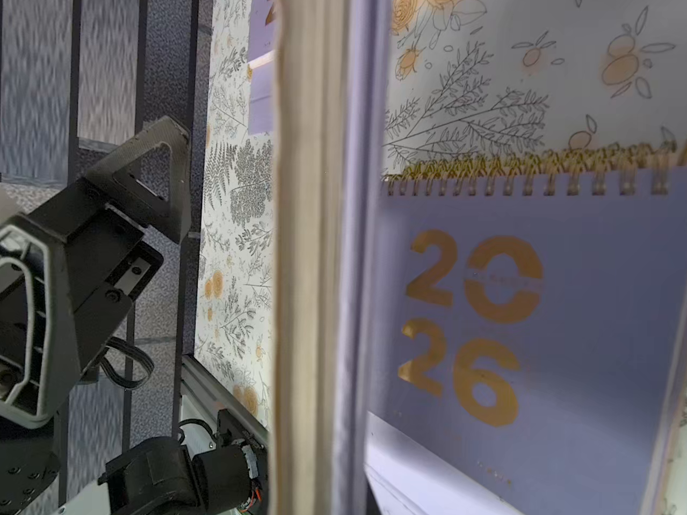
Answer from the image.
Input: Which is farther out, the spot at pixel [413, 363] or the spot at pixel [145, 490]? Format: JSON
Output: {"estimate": "spot at pixel [145, 490]"}
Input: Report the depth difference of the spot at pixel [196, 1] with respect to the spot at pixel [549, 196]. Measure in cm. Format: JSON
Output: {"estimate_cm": 49.1}
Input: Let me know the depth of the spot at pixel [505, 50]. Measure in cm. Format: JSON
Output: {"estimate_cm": 21.6}
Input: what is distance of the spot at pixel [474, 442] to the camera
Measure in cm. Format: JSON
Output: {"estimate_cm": 17.8}
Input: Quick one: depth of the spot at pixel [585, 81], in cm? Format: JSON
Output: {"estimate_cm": 18.6}
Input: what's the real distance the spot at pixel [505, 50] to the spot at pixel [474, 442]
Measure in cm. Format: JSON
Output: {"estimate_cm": 19.7}
